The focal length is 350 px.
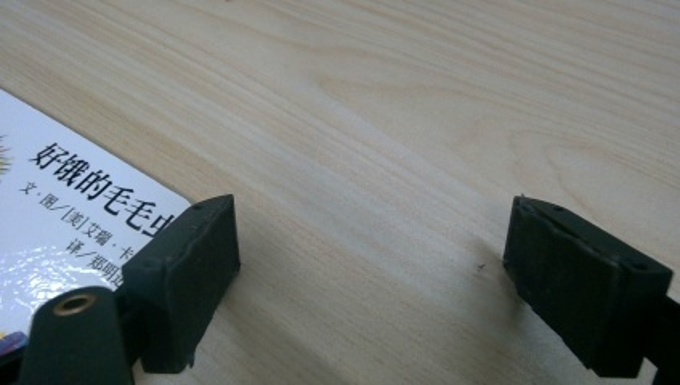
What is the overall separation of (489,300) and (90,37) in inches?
7.52

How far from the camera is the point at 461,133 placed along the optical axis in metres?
0.125

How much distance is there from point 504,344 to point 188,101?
0.438ft

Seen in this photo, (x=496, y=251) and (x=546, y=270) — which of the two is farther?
(x=496, y=251)

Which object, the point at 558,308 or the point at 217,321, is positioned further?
the point at 217,321

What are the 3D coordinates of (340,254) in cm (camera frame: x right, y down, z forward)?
(0.0, 1.8, 10.4)

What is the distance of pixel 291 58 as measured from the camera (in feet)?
0.478

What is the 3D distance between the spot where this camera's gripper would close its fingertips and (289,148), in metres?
0.036

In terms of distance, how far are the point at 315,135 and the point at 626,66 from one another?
13.1 cm

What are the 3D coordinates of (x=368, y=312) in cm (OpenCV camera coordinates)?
(0.8, 3.3, 9.5)

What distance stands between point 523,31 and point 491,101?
48 mm

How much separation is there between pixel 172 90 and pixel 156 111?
0.037 feet

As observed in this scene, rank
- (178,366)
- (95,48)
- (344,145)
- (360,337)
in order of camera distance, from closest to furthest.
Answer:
(178,366), (360,337), (344,145), (95,48)

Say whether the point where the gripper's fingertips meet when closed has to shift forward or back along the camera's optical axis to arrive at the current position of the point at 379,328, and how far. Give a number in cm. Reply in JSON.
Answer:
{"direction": "back", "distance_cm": 1.9}

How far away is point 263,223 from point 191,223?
1.43 inches

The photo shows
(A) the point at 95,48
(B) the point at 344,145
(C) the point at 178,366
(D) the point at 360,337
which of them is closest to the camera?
(C) the point at 178,366

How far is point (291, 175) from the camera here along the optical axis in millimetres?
117

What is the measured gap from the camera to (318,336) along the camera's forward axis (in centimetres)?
9.2

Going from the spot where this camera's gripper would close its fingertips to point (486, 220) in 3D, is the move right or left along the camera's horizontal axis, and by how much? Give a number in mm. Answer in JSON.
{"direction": "right", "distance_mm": 37}

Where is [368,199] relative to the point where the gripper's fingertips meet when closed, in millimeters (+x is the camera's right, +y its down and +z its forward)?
(0, -4, 0)

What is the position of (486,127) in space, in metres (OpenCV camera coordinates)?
(0.054, -0.024, 0.127)

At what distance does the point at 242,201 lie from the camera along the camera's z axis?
11.3cm

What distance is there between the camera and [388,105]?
0.133 meters

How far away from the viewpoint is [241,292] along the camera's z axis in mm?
98

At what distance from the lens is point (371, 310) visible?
9.6cm

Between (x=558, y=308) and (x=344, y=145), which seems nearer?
(x=558, y=308)

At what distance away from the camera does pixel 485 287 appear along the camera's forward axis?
9.8cm
